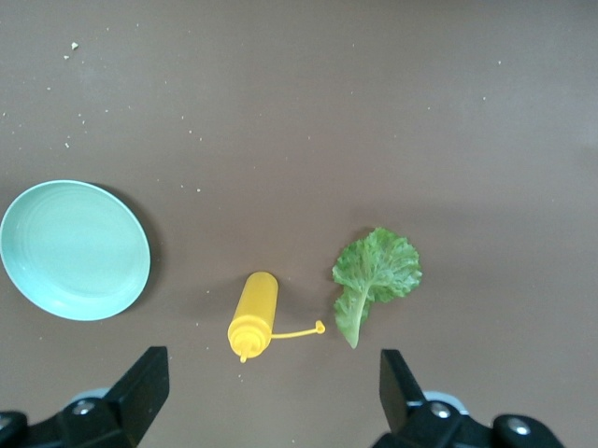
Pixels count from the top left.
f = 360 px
1. Which direction, right or left in the image, do you nudge the yellow squeeze bottle at pixel 249,329 to move it nearer the green lettuce leaf?
Right
2. Seen from the camera, in which direction would pushing the green lettuce leaf sideways never bring it nearer to the yellow squeeze bottle at pixel 249,329: left or right?
Right
